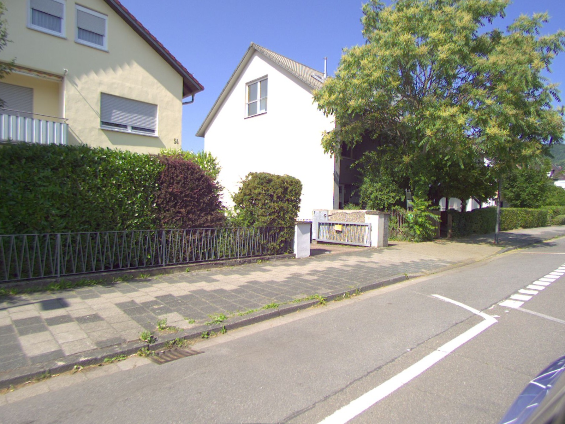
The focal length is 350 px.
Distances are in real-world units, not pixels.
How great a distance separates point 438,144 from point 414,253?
6.08 m

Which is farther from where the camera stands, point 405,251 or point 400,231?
point 400,231

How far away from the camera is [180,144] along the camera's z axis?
15.4 meters

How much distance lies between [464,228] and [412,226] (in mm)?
5023

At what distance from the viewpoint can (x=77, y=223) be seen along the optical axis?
241 inches

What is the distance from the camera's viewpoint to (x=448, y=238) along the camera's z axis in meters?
16.8

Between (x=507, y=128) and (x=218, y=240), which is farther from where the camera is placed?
(x=507, y=128)

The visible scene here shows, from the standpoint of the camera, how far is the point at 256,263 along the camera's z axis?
852cm

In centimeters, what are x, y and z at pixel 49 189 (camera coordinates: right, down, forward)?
(-406, -37, 586)

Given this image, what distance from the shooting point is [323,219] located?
14150 millimetres

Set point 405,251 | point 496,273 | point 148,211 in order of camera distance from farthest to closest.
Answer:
point 405,251
point 496,273
point 148,211

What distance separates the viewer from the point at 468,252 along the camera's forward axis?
13055 millimetres

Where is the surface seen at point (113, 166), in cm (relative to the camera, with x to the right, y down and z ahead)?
(-336, -87, 675)

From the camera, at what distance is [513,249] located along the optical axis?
14.2 m

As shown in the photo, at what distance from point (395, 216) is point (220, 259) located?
10.4 metres

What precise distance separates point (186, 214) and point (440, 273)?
20.5 ft

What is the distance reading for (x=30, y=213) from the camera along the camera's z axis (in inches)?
226

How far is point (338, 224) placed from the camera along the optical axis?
13676 millimetres

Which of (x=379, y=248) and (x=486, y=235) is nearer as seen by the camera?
(x=379, y=248)

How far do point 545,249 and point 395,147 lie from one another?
9087 mm

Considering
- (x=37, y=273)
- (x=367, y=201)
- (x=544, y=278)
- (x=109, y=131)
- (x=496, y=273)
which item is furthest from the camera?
(x=367, y=201)

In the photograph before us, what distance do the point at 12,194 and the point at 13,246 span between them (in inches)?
33.4

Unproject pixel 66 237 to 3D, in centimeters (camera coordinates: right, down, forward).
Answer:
(-382, 44, 597)
